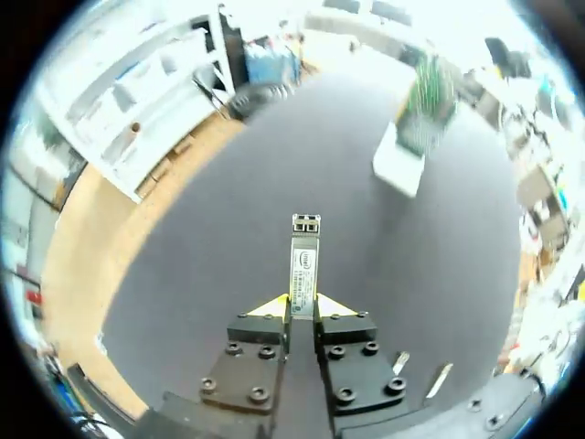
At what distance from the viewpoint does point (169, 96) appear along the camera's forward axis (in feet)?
3.60

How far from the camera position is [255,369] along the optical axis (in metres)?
0.05

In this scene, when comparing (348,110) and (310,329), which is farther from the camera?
(348,110)

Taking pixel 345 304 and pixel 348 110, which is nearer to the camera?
pixel 345 304

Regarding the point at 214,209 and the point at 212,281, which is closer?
the point at 212,281

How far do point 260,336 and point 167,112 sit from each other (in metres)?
1.89

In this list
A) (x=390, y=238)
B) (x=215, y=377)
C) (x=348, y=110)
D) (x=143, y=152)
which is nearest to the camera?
(x=215, y=377)

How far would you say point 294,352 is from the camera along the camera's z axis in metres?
0.18

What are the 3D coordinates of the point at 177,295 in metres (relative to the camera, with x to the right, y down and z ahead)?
(-0.157, 0.092, 0.195)

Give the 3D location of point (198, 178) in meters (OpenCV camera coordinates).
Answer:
(-0.156, -0.068, 0.257)

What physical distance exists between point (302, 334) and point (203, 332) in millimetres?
119

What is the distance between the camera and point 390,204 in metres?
0.26

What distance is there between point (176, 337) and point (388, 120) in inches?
20.48

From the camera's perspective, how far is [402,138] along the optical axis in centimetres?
22.7

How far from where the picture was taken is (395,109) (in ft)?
1.15

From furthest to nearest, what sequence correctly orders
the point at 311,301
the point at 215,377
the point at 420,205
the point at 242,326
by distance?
1. the point at 420,205
2. the point at 311,301
3. the point at 242,326
4. the point at 215,377

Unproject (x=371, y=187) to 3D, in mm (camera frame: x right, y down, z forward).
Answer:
(103, -54, 265)

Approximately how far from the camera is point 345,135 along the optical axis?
0.30 meters

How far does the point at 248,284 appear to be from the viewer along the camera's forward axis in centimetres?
20.9

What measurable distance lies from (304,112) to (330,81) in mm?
161

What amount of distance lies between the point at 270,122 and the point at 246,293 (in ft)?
0.91

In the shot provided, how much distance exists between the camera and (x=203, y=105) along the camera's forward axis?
3.908 ft

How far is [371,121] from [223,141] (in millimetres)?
1263
